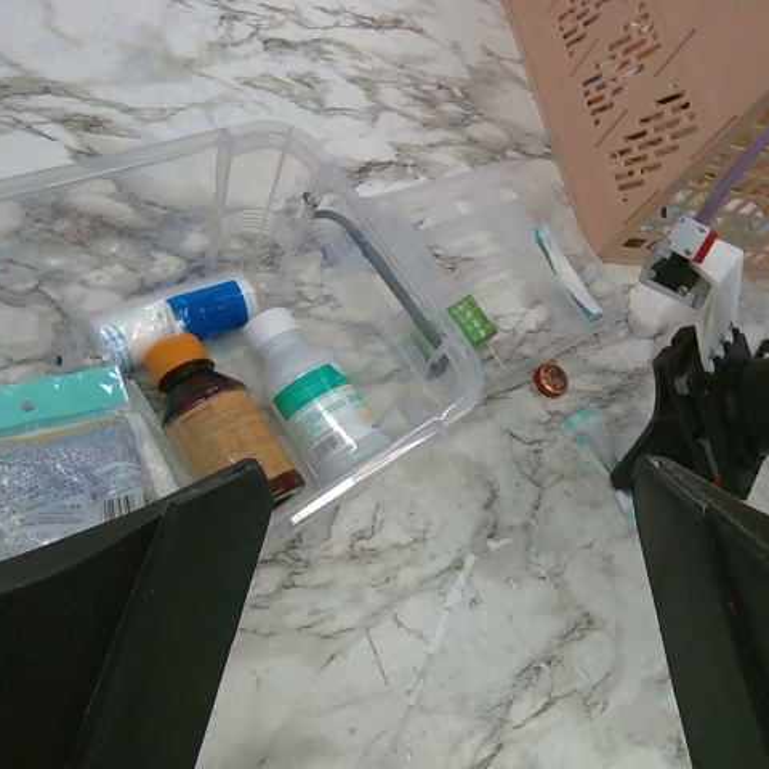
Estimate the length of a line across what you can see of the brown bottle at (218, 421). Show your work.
True size ≈ 4.1 cm
Endpoints: (176, 449), (252, 400)
Size in the image = √((252 - 176)² + (449 - 400)²) = 90 px
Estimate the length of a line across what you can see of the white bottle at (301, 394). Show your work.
True size ≈ 3.8 cm
Endpoints: (278, 410), (339, 369)
Size in the image = √((339 - 278)² + (410 - 369)²) = 73 px
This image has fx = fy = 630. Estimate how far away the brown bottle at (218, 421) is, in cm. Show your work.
Distance from the camera = focal length · true size / size in the image = 630 · 4.1 / 90 = 28.7 cm
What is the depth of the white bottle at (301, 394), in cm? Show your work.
Distance from the camera = focal length · true size / size in the image = 630 · 3.8 / 73 = 32.8 cm
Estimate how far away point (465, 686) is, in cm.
34.7
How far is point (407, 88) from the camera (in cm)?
52.4
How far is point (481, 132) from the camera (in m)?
0.543
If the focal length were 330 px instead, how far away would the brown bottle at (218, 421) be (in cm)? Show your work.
Distance from the camera = focal length · true size / size in the image = 330 · 4.1 / 90 = 15.0 cm
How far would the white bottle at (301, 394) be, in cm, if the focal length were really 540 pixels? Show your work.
Distance from the camera = focal length · true size / size in the image = 540 · 3.8 / 73 = 28.1 cm
